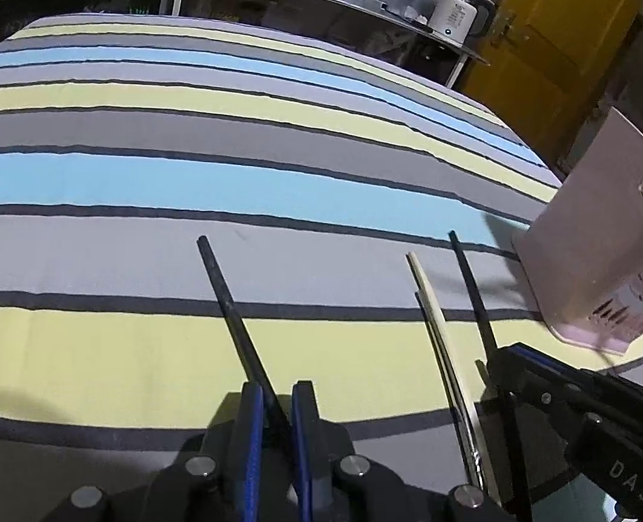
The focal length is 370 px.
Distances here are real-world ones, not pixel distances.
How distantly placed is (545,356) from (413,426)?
3.32 inches

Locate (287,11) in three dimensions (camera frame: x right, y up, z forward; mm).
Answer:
(-99, 991, 1227)

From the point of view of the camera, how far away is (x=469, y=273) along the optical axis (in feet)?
0.711

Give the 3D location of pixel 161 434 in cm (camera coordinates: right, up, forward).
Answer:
(-5.0, -5.5, 10.2)

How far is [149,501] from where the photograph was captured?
0.056m

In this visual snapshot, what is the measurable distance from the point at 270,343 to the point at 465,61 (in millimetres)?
1577

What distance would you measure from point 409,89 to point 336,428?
0.469 metres

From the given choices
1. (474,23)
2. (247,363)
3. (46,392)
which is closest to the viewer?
(46,392)

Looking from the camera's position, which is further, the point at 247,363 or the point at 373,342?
the point at 373,342

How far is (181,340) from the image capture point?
4.97 inches

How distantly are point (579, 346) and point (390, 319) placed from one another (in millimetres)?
171

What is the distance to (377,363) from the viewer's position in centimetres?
15.1

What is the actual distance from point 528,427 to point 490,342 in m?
0.051

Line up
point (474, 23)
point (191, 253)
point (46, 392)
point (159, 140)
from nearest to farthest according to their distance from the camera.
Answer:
1. point (46, 392)
2. point (191, 253)
3. point (159, 140)
4. point (474, 23)

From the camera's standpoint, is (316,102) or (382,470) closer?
(382,470)

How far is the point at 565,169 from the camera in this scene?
9.722 ft

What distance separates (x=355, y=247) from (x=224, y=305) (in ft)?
0.259

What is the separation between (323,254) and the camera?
0.181 metres

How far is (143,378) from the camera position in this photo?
0.112 meters

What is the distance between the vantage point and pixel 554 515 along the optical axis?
4.98 inches

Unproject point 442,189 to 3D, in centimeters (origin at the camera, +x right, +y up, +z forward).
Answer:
(9.5, 5.7, 27.6)

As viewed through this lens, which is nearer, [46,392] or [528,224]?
[46,392]

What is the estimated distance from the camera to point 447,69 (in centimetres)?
128.4
